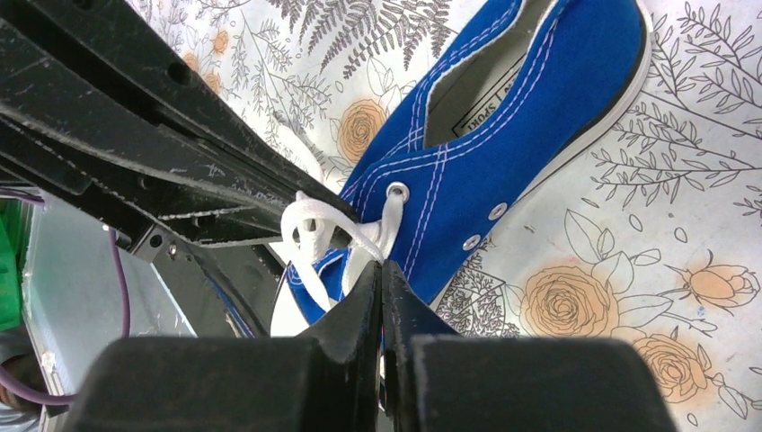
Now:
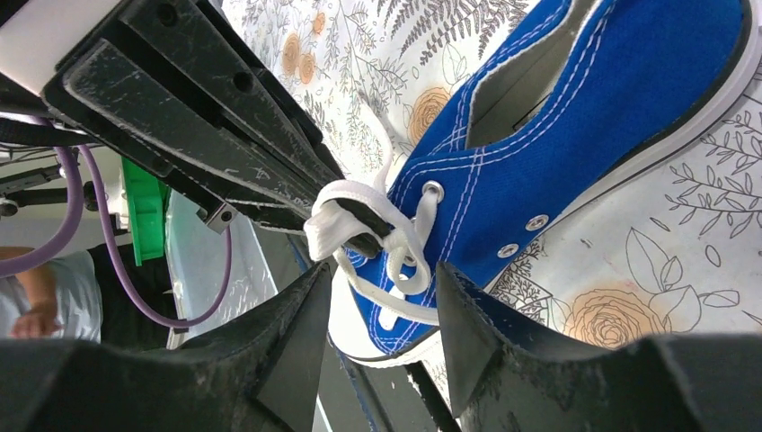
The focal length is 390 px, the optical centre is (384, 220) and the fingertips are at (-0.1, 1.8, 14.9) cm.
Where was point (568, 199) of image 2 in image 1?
[523, 186]
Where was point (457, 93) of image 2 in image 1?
[409, 96]
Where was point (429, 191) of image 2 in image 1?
[393, 192]
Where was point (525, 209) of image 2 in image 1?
[489, 198]
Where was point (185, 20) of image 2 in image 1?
[104, 2]
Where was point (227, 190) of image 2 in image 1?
[162, 204]
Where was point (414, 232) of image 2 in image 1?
[380, 235]
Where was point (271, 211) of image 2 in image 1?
[213, 226]
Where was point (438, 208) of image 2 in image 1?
[404, 208]
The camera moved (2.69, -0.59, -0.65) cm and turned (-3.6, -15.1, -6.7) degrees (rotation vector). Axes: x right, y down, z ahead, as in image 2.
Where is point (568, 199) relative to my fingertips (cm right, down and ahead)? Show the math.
In image 1: (523, 186)
Lens distortion: small
Corrected for the turn = (523, 186) rotated by (3.6, 15.1, 6.7) degrees = (661, 180)
Shift in x = 661 - 568 = 93 px
Pixels from centre = 661 - 384 = 277 px
Depth = (focal length * move right - pixels from centre * move ahead) / shift = (390 * 2.69 - 277 * (-0.65)) / 93 = (1049.1 - (-180.05)) / 93 = 1229.15 / 93 = 13.2 cm
Right of the camera = (x - centre x) * depth / focal length = (568 - 384) * 13.2 / 390 = 6.2 cm
Down from the camera = (y - centre y) * depth / focal length = (199 - 220) * 13.2 / 390 = -0.7 cm
From the fingertips = (right, down, depth) - fingertips = (6.2, -0.7, 13.2) - (-0.1, 1.8, 14.9) = (6.3, -2.5, -1.7) cm
If I closed now, would that point be between the fingertips? no
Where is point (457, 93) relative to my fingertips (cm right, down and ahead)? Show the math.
In image 1: (409, 96)
Lens distortion: small
Corrected for the turn = (409, 96) rotated by (3.6, 15.1, 6.7) degrees = (536, 70)
Shift in x = 536 - 457 = 79 px
Pixels from centre = 536 - 384 = 152 px
Depth = (focal length * move right - pixels from centre * move ahead) / shift = (390 * 2.69 - 152 * (-0.65)) / 79 = (1049.1 - (-98.8)) / 79 = 1147.9 / 79 = 14.5 cm
Right of the camera = (x - centre x) * depth / focal length = (457 - 384) * 14.5 / 390 = 2.7 cm
Down from the camera = (y - centre y) * depth / focal length = (93 - 220) * 14.5 / 390 = -4.7 cm
From the fingertips = (right, down, depth) - fingertips = (2.7, -4.7, 14.5) - (-0.1, 1.8, 14.9) = (2.8, -6.5, -0.4) cm
If I closed now, would that point be between the fingertips? no
